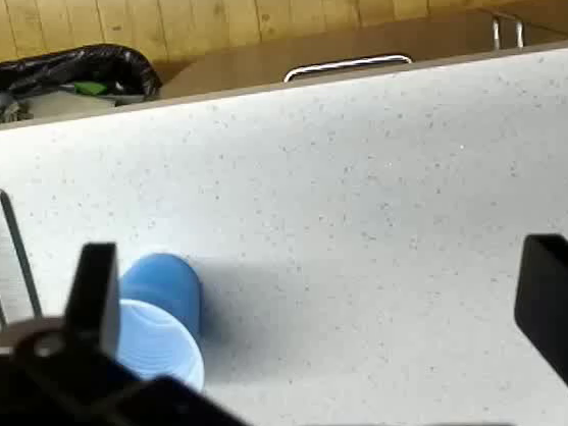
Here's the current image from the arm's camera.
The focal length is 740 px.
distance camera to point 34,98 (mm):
945
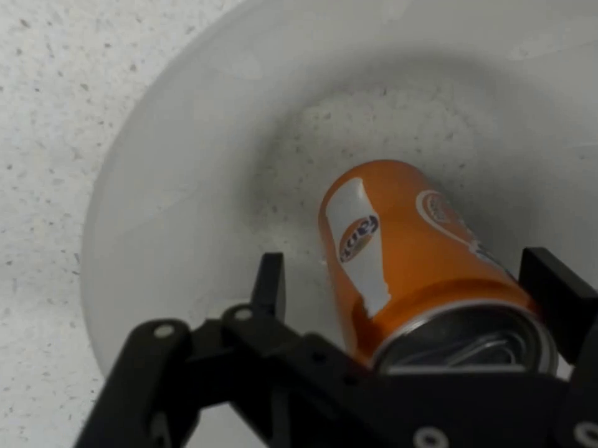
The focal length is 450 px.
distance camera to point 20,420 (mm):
261
